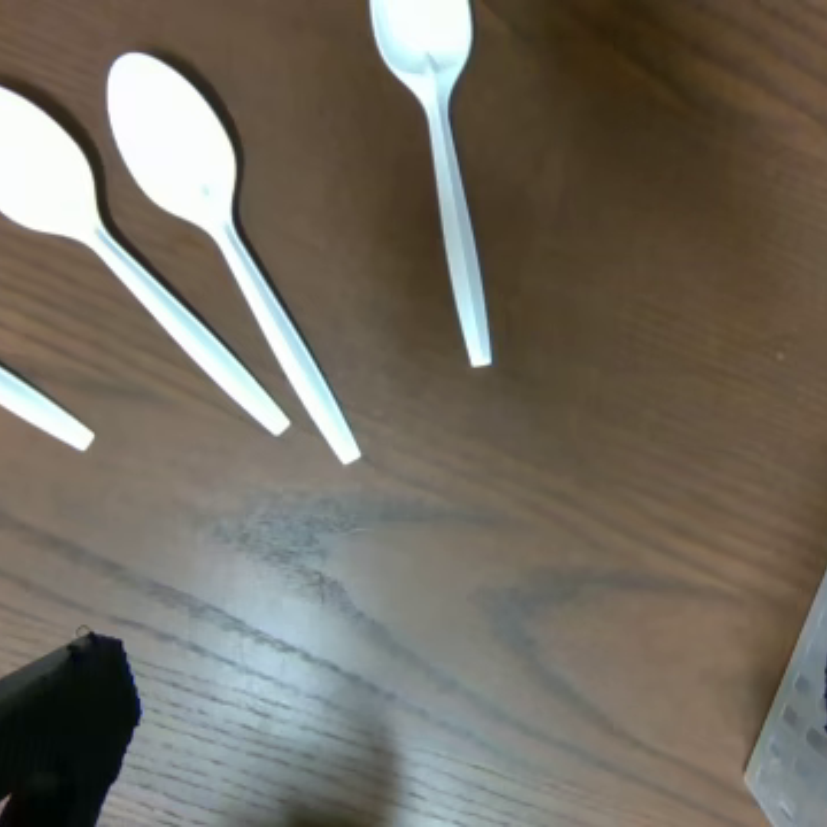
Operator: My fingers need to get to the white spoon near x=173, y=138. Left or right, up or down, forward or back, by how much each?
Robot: left: 0.111m; up: 0.043m; forward: 0.222m
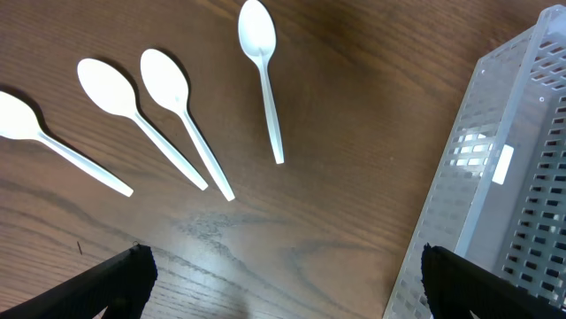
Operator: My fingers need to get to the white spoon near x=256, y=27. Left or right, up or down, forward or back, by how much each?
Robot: left: 0.029m; up: 0.064m; forward: 0.253m
